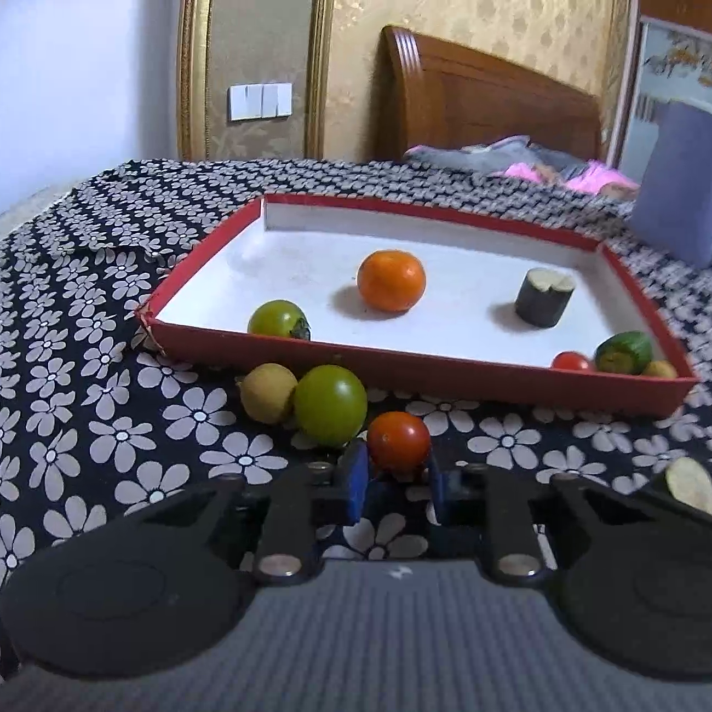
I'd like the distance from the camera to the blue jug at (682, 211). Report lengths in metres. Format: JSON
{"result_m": 0.44}
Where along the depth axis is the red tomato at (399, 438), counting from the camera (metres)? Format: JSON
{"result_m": 0.14}
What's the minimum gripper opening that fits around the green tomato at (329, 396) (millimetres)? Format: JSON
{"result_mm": 33}
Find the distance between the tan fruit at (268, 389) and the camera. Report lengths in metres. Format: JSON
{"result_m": 0.17}
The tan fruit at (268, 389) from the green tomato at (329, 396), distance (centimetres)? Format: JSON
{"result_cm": 3}
